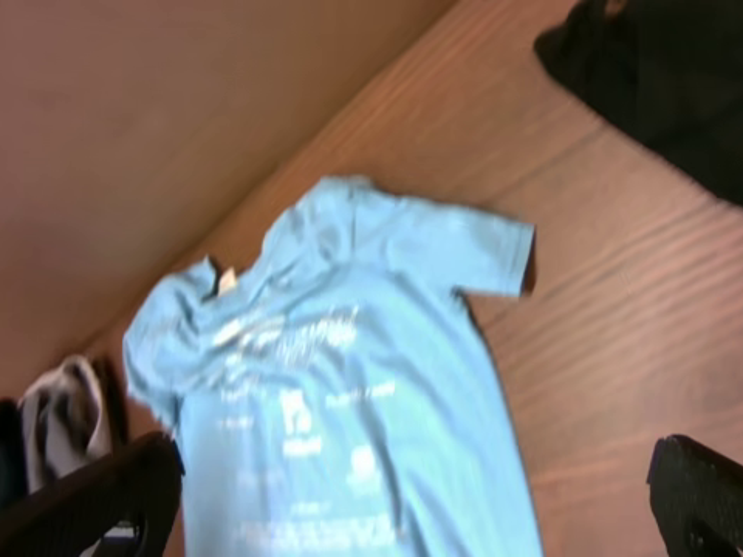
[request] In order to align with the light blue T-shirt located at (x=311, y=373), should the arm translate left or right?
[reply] left
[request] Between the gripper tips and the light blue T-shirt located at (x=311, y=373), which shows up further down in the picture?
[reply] the gripper tips
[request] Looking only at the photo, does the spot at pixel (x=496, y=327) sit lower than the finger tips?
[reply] no
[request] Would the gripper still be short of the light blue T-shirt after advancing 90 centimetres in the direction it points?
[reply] no
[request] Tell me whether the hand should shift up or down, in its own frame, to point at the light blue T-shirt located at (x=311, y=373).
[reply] down
